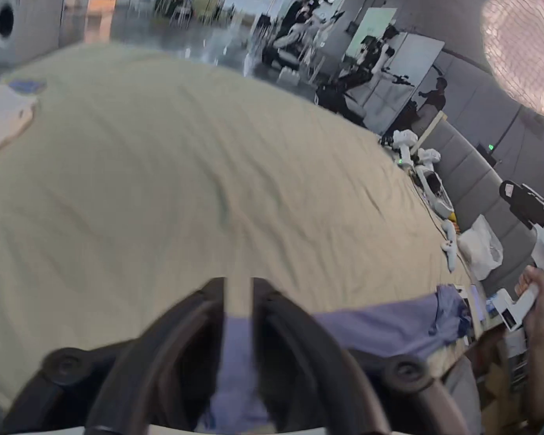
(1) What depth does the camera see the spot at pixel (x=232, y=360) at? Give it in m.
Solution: 0.209
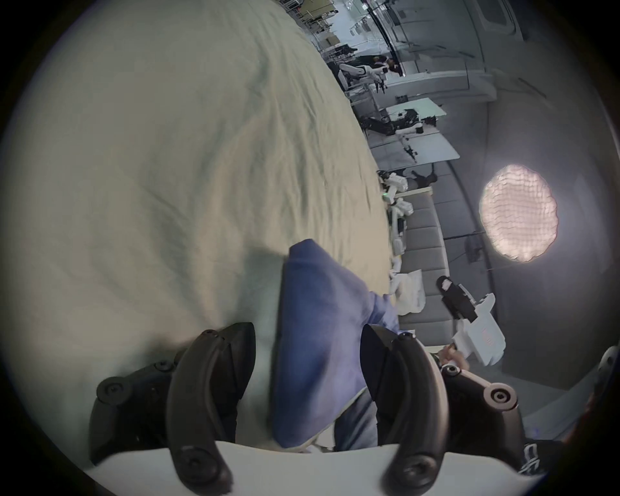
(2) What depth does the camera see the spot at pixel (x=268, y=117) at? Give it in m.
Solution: 0.159
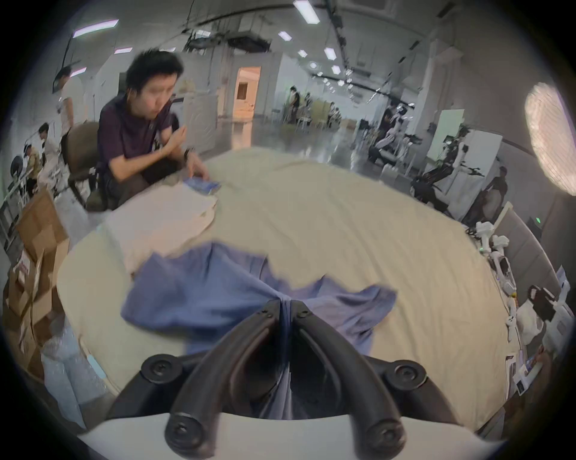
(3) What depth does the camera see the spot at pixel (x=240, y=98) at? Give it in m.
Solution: 5.369
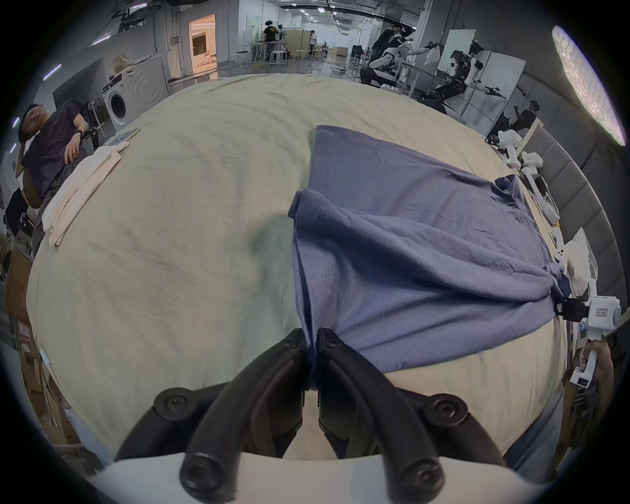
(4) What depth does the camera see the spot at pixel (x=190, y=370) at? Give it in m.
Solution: 0.100
